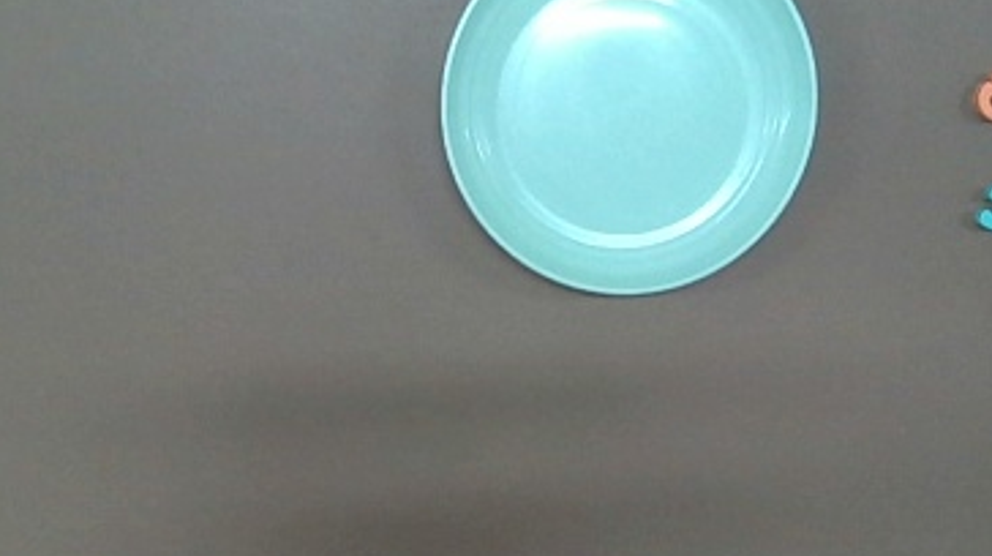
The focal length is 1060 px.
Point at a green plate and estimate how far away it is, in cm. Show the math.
Location: (630, 66)
Edges: (442, 102), (816, 102)
Size in pixels = 816 - 442 = 374 px
Real size ≈ 19.6 cm
Distance from the camera = focal length × real size / size in pixels = 1060 × 19.6 / 374 = 55.6 cm
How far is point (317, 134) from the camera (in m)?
0.576
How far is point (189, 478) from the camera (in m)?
0.617
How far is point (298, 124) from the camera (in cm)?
57.5
